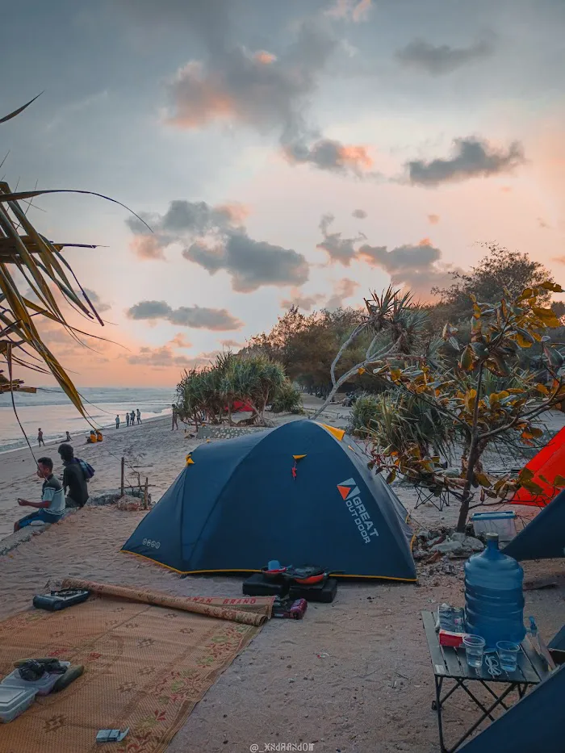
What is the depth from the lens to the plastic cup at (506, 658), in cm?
270.1
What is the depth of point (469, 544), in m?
6.102
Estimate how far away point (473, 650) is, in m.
2.752
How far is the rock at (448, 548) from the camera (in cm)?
602.7
